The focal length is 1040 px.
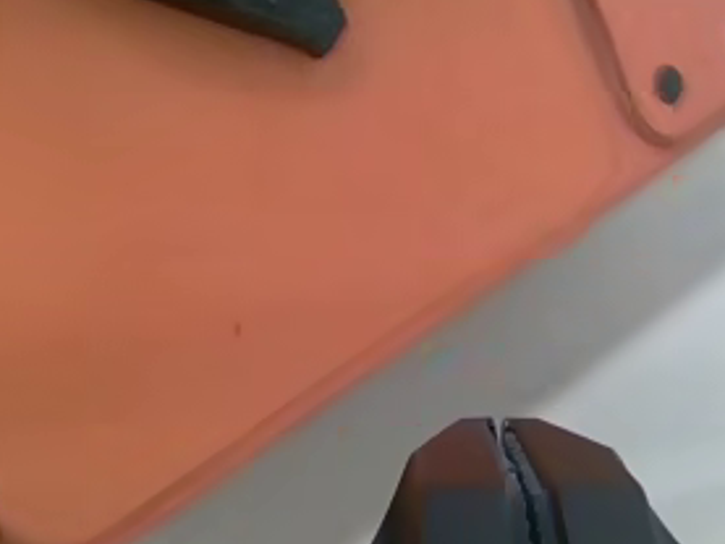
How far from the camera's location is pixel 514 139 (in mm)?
165

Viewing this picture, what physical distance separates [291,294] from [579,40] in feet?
0.230

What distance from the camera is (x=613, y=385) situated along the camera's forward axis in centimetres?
19.5

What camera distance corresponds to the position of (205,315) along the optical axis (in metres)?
0.134

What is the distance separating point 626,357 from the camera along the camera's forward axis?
0.654 ft

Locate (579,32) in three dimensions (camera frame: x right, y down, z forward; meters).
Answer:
(0.036, -0.039, 0.174)

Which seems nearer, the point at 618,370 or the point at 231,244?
the point at 231,244

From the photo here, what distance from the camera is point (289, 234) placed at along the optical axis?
14.2 cm

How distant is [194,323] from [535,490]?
0.218ft

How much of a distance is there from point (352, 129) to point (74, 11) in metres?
0.040

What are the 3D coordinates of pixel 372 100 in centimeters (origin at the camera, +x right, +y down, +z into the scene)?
(0.2, -2.4, 15.1)

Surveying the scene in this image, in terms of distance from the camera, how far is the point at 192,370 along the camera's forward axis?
0.132 metres

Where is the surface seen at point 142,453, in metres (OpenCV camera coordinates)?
(-0.027, 0.023, 0.127)

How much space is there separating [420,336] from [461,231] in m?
0.018

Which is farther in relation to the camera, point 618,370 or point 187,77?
point 618,370

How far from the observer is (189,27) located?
0.137m

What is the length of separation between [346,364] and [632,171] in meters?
0.066

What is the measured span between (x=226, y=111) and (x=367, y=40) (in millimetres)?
26

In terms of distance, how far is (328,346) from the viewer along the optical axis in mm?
142

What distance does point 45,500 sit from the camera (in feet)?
0.398
